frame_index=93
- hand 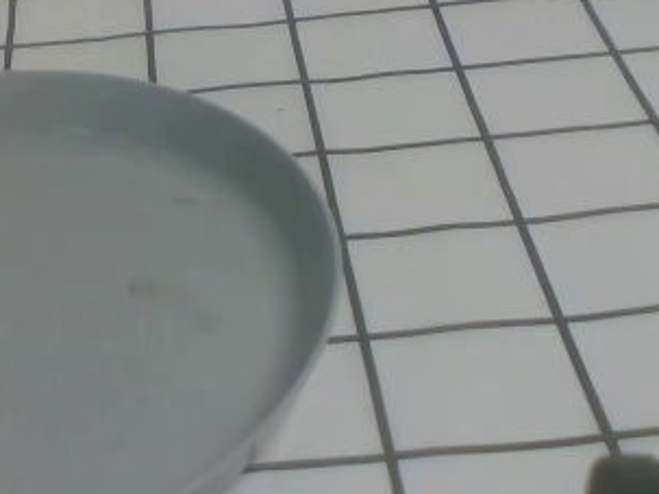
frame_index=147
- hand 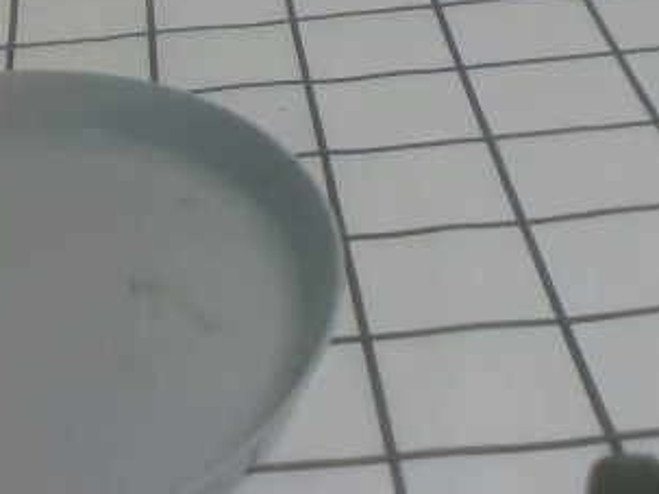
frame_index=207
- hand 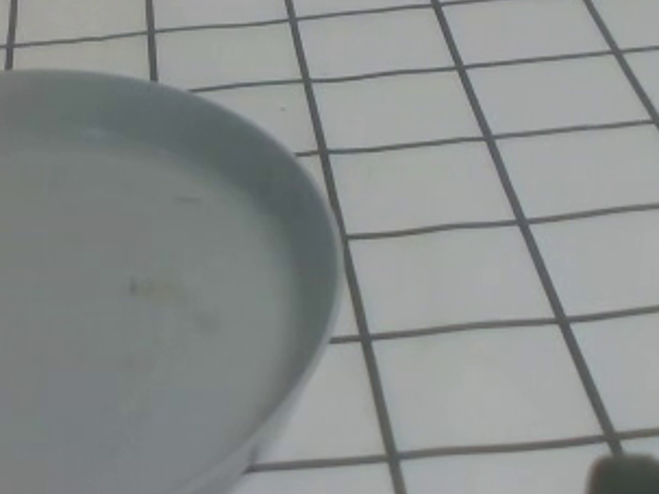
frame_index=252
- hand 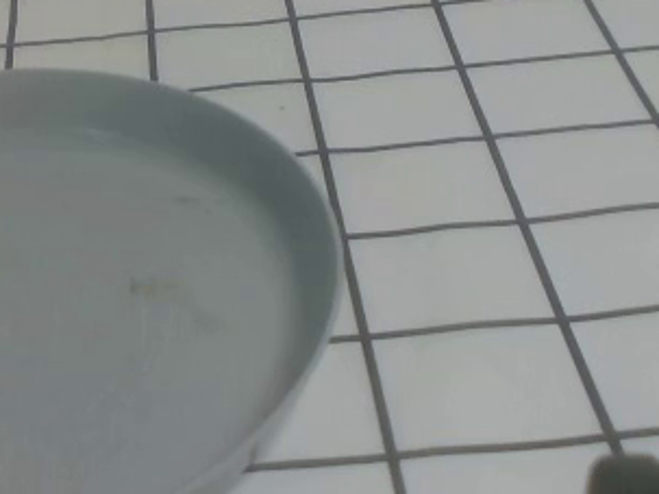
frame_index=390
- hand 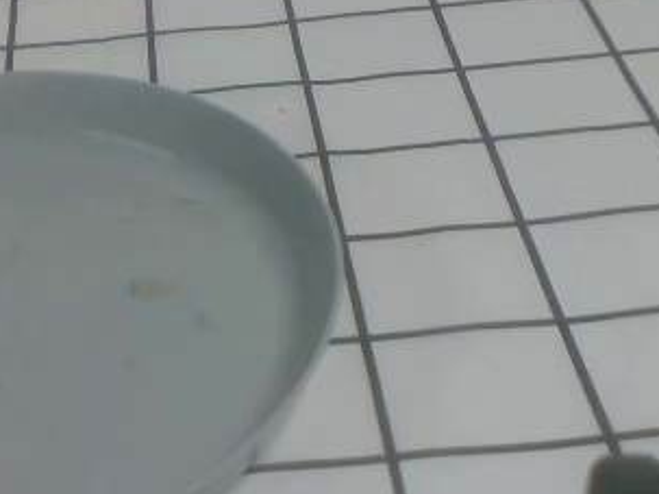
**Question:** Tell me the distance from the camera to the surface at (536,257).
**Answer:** Close to 348 mm.

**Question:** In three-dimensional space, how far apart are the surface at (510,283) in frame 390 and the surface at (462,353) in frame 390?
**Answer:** That's roughly 29 mm.

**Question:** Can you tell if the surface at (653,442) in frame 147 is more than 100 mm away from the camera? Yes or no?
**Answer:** yes

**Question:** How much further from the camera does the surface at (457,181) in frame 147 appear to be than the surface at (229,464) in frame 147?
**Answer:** Something like 100 mm.

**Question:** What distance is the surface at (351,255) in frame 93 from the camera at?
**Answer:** 350 mm.

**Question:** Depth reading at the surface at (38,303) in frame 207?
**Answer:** It's roughly 334 mm from the lens.

